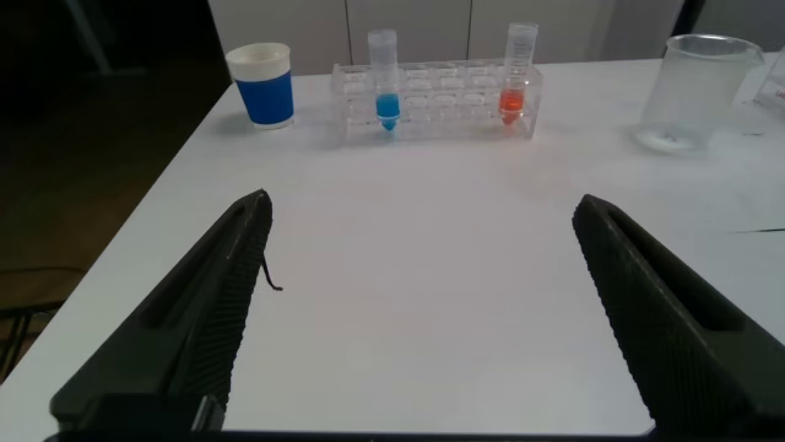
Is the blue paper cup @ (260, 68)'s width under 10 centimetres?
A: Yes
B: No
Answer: A
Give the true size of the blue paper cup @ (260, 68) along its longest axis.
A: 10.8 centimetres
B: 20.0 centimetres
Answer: A
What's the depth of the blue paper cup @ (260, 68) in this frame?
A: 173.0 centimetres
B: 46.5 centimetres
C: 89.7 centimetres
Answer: B
